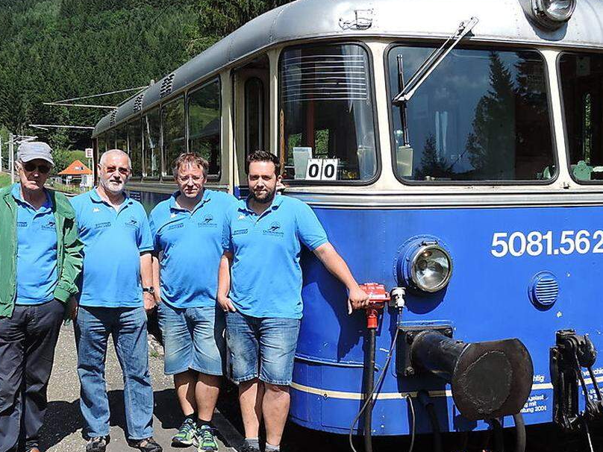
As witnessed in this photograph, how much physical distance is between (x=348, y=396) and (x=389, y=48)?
187 centimetres

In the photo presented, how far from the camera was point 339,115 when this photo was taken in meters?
4.21

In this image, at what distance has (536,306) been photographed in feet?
13.9

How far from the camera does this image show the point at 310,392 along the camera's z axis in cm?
429

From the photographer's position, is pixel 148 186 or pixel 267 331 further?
pixel 148 186

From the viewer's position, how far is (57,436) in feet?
17.6

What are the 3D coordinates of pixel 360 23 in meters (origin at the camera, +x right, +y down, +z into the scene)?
(0.31, -1.07, 4.11)

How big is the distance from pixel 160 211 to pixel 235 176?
638 millimetres

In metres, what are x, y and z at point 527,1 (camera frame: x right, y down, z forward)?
(1.23, -1.23, 4.25)

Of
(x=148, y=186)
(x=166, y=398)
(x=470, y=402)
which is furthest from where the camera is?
(x=148, y=186)

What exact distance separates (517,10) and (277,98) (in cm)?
141

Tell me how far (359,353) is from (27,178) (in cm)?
214

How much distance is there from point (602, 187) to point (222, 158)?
2.52 meters

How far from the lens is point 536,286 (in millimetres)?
4204

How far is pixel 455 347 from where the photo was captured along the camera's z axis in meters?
3.75

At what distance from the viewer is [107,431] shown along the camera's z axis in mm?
5116

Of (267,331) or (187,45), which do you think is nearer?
(267,331)

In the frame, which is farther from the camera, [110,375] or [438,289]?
[110,375]

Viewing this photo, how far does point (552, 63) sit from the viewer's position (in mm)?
4328

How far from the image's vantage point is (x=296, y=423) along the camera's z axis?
4.38 meters

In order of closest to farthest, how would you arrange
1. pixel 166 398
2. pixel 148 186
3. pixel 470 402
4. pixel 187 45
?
pixel 470 402, pixel 166 398, pixel 148 186, pixel 187 45

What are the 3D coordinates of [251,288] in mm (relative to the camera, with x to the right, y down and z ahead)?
(-285, 352, 4375)

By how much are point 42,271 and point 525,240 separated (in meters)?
2.74
